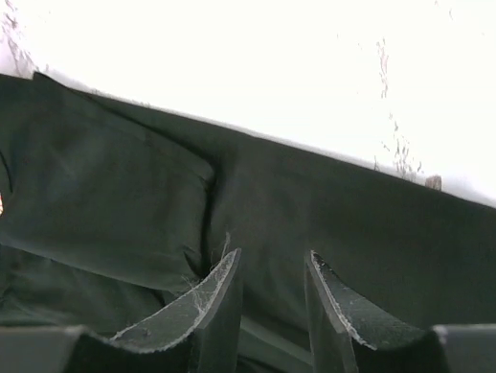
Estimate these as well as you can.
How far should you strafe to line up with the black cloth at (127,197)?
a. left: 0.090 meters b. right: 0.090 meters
a.
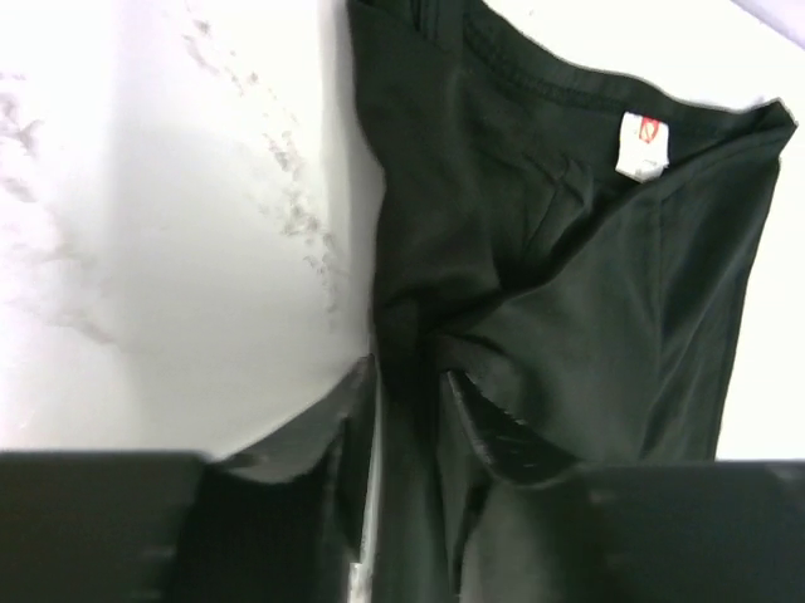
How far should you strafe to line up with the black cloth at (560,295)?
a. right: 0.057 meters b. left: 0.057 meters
a.
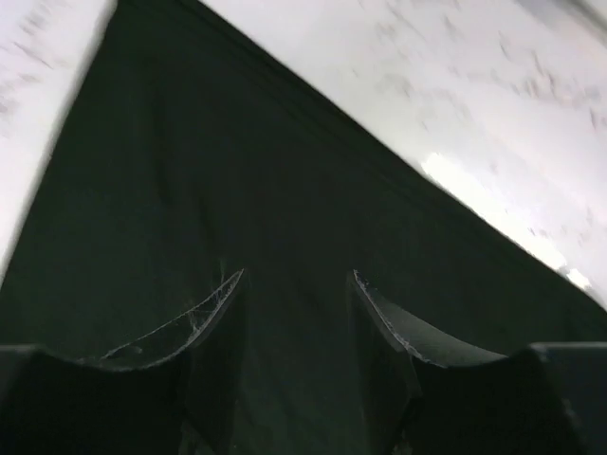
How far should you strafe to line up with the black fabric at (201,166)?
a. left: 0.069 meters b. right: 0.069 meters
a.
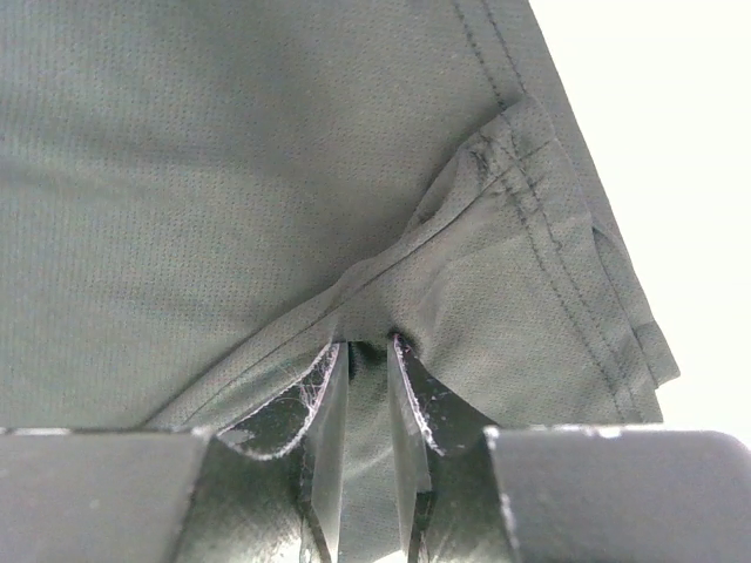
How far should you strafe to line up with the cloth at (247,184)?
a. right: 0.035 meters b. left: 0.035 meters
b.
